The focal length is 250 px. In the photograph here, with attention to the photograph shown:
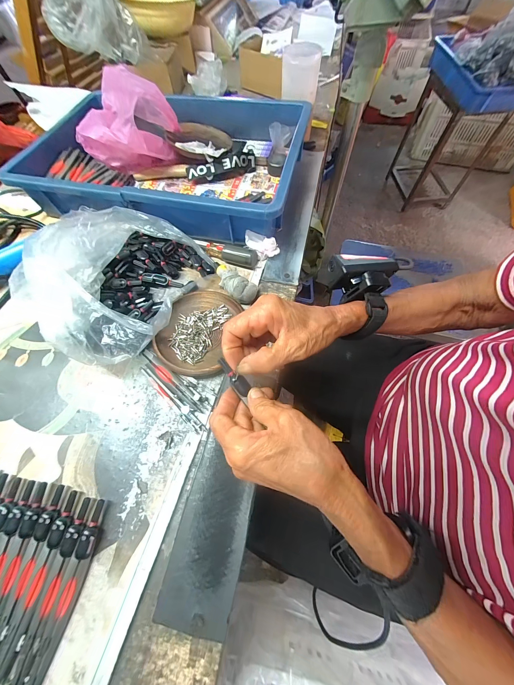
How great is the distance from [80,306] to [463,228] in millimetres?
1654

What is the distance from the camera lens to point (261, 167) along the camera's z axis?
1.505 ft

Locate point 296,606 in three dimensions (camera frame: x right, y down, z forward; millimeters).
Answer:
(57, 387, 362)

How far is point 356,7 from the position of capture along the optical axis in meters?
0.396

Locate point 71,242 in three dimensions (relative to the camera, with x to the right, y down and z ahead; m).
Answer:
(-0.224, -0.121, 0.299)

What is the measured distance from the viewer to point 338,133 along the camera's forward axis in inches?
52.26

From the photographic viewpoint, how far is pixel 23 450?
0.263 metres

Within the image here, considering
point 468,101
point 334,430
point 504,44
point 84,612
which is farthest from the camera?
point 468,101

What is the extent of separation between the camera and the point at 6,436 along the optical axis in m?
0.270

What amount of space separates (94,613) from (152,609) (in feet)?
0.154

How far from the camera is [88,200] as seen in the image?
362mm

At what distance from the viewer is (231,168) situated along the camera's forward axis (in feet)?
1.414

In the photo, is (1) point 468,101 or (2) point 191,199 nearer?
(2) point 191,199

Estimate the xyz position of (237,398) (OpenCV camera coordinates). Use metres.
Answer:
(-0.018, 0.051, 0.225)

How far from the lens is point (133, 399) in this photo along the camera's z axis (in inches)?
11.29

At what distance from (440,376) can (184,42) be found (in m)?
0.950

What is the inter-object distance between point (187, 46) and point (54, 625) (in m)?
1.071

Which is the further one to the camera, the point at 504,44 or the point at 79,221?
the point at 504,44

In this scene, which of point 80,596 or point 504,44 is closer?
point 80,596

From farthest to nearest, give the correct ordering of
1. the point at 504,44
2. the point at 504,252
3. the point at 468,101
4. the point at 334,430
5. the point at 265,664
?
the point at 504,252, the point at 468,101, the point at 504,44, the point at 334,430, the point at 265,664

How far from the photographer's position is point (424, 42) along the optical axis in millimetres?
1509

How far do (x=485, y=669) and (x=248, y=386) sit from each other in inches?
8.64

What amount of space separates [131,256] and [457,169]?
2010mm
